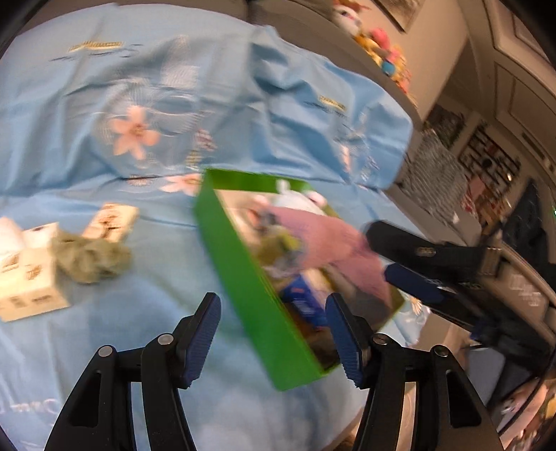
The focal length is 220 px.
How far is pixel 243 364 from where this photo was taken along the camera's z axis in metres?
0.180

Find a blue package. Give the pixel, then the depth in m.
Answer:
(305,299), 0.195 m

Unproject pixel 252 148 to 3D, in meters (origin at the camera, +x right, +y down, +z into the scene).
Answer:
(-0.056, -0.173, 0.470)

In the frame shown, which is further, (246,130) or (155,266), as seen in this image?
(246,130)

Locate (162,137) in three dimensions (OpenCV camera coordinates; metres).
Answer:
(-0.194, -0.152, 0.312)

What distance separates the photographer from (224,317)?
211 mm

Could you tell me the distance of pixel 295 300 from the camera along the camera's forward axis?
0.200m

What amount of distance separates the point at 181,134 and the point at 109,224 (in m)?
0.200

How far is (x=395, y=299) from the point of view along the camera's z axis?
10.30 inches

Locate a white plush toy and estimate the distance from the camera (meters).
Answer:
(297, 200), 0.297 meters

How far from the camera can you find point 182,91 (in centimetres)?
28.3

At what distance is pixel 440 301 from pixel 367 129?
0.583 metres

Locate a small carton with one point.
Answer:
(114, 222)

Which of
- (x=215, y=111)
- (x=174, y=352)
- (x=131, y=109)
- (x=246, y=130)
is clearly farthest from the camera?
(x=246, y=130)

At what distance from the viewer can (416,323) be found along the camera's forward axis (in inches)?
12.38

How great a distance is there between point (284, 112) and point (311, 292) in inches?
16.17

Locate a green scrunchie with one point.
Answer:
(91,257)

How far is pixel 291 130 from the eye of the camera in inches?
19.04

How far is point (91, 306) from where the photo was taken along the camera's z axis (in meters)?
0.154

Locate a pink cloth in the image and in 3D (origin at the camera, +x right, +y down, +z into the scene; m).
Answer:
(332, 238), at (0.057, 0.013, 0.222)

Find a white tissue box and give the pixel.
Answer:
(23,270)

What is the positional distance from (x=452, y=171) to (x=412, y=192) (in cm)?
34.5

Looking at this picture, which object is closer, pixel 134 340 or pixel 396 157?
pixel 134 340
